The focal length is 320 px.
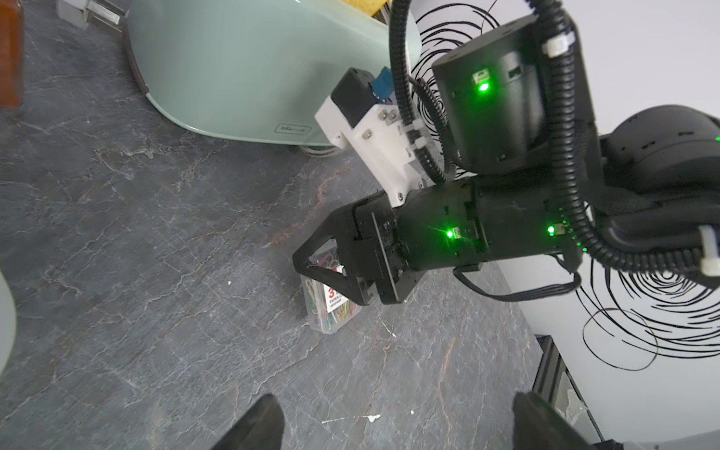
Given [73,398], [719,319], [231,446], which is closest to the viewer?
[231,446]

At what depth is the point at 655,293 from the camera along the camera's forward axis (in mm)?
501

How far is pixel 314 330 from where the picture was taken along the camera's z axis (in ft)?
1.038

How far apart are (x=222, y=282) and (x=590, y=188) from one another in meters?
0.271

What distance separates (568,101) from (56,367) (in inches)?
12.04

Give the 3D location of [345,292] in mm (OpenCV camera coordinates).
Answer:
(-9, 46, 234)

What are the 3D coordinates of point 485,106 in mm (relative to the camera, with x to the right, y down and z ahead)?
(61, -54, 149)

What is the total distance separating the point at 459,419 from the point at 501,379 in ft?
0.420

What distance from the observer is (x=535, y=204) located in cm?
16.9

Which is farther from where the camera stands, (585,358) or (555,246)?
(585,358)

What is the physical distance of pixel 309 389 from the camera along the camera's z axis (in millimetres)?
291

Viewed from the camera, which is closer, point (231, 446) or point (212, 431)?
point (231, 446)

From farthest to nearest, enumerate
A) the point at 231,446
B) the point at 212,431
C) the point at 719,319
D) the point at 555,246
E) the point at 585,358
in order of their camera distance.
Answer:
the point at 585,358
the point at 719,319
the point at 212,431
the point at 555,246
the point at 231,446

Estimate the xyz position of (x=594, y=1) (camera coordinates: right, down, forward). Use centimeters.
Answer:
(37.8, -33.6, 47.5)

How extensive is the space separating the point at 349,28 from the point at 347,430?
32.3 centimetres

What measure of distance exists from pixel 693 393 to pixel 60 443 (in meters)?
0.821

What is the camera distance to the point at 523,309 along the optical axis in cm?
65.0

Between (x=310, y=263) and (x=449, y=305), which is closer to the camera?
(x=310, y=263)

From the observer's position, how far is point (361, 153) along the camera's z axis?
22.6 centimetres

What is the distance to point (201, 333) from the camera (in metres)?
0.259

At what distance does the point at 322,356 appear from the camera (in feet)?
1.020

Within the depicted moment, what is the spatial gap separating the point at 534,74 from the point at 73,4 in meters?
0.319

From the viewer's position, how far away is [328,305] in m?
0.289
